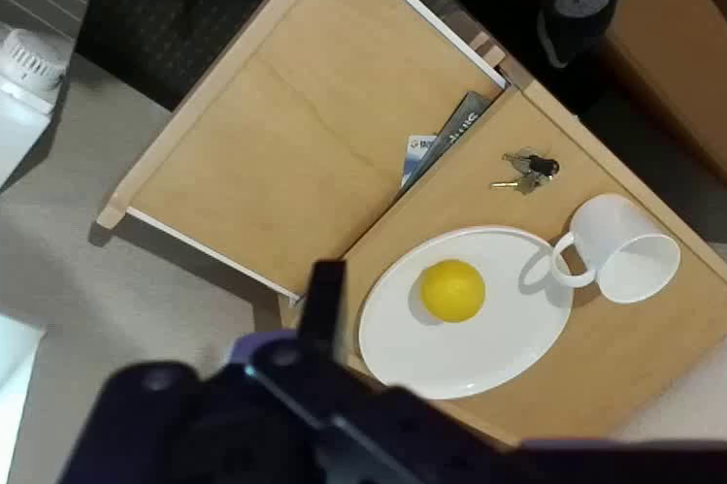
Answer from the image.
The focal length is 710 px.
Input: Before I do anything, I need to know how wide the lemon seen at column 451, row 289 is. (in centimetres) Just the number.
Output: 7.4
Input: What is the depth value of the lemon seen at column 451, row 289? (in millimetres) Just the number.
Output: 780
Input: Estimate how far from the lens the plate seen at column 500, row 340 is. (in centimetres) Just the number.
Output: 88.2
